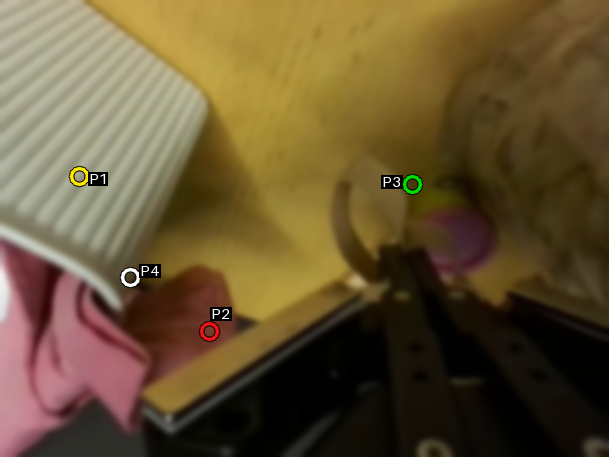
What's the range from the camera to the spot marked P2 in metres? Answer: 0.197 metres
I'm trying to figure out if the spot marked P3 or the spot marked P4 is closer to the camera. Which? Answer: the spot marked P4
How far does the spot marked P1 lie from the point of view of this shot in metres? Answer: 0.181 metres
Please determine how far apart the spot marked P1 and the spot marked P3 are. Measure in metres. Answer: 0.195 metres
